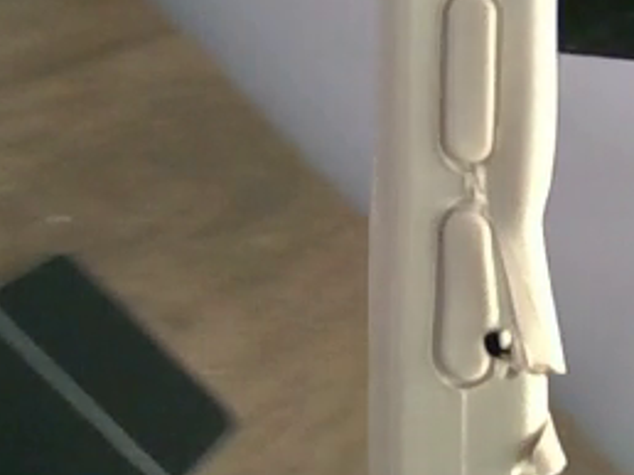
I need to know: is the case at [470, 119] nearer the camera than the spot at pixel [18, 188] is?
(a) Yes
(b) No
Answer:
(a)
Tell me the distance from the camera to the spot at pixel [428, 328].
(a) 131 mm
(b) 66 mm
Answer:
(b)
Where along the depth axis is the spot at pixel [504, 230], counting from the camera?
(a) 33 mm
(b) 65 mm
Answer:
(b)
